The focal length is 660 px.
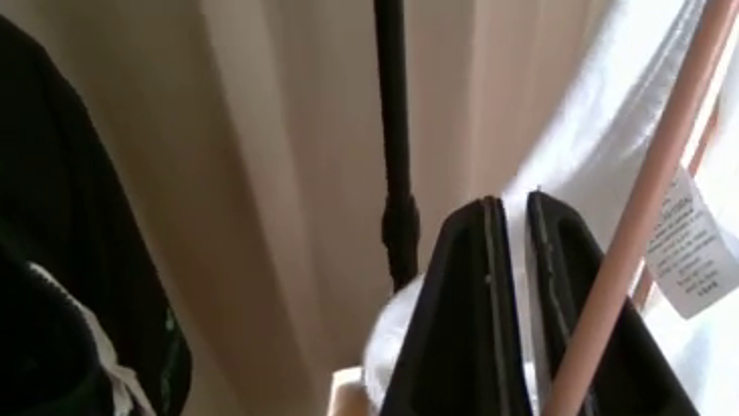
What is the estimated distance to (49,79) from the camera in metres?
0.431

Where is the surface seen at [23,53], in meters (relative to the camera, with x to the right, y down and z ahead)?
(-0.199, -0.089, 0.416)

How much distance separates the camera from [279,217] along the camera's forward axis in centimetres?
87.7

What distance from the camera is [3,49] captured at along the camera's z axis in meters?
0.400

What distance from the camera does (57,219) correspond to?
419 mm

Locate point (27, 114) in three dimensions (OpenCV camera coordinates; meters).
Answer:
(-0.193, -0.053, 0.405)

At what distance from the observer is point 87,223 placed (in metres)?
0.453

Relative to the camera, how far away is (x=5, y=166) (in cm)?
37.8

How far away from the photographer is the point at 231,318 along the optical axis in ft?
3.092

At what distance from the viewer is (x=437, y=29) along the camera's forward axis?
82.9 centimetres

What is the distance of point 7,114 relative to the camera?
0.389 meters
